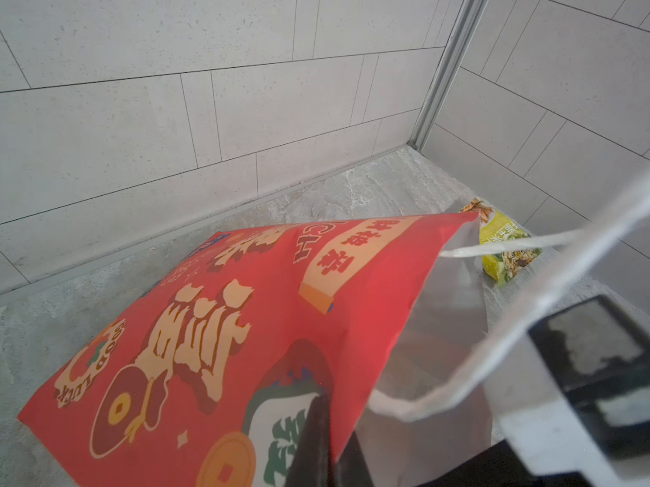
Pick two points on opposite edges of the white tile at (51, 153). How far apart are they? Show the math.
Real span ≈ 12.2 cm
Opposite edges: (40, 89), (61, 205)
Apparent span = √((61 - 40)² + (205 - 89)²) = 118 px
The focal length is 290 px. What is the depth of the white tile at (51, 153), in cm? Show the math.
Depth = focal length · real span / apparent span = 290 · 12.2 / 118 = 30.0 cm
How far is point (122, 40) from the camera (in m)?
0.295
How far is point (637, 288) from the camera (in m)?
0.574
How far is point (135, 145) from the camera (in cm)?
36.0
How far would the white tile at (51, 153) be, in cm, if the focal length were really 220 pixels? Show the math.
Depth = focal length · real span / apparent span = 220 · 12.2 / 118 = 22.7 cm
